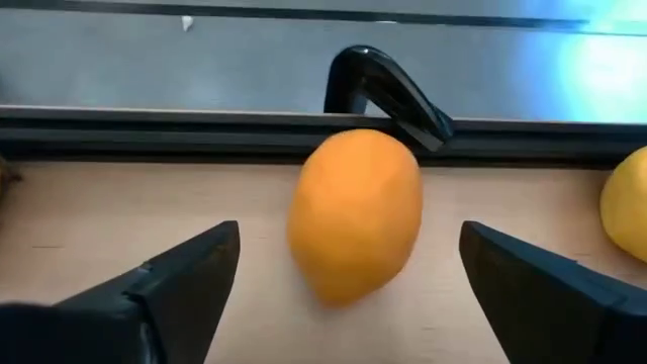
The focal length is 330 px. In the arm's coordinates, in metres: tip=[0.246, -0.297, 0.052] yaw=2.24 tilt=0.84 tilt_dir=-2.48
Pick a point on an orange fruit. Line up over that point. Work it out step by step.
Orange fruit: pixel (355, 211)
Spot straight below the gripper: (350, 250)
Gap right in the image: about 0.002 m
Gap up in the image: about 0.014 m
Image right, in the arm's axes = (cos(yaw), sin(yaw)) = (cos(2.24), sin(2.24)) = (-0.620, 0.784)
Image up, in the arm's axes = (-sin(yaw), cos(yaw)) = (-0.784, -0.620)
Move = gap right * image right + gap up * image up = 0.002 * (-0.620, 0.784) + 0.014 * (-0.784, -0.620) = (-0.012, -0.007) m
New position = tip + move = (0.246, -0.297) + (-0.012, -0.007) = (0.234, -0.304) m
Distance to move = sqrt((-0.012)^2 + (-0.007)^2) = 0.014 m
Lined up to begin with (within 0.02 m)? 0.014 < 0.02, so yes
